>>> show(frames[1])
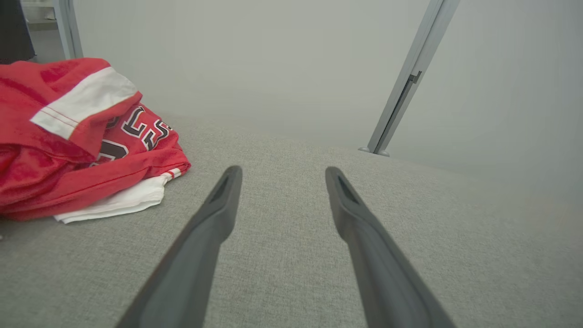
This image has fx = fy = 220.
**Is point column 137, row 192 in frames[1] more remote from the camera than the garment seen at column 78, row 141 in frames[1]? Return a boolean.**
true

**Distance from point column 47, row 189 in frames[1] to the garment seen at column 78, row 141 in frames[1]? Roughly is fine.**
5 cm

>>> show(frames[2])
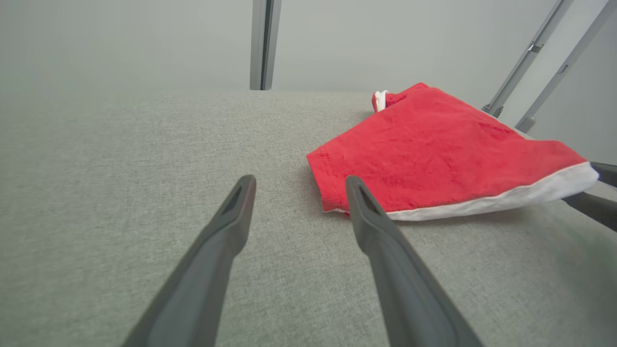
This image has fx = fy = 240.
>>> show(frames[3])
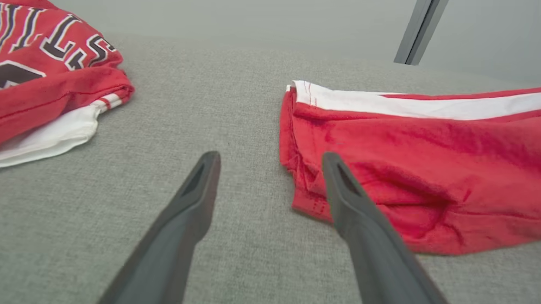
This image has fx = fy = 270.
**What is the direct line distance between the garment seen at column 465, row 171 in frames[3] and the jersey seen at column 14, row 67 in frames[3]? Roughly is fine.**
34 cm

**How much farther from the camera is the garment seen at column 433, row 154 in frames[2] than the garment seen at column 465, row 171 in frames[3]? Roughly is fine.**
3 cm

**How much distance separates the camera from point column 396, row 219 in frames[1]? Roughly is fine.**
28 cm

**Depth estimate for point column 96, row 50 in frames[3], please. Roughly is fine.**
23 cm

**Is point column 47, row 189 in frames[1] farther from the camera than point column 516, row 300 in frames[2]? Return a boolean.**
true

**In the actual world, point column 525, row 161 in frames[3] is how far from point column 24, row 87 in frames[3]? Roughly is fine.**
35 cm

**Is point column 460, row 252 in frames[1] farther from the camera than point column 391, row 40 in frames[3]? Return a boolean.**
false

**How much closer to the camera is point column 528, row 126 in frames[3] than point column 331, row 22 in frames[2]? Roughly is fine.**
44 cm

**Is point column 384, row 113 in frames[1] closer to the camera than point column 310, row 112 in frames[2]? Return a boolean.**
false

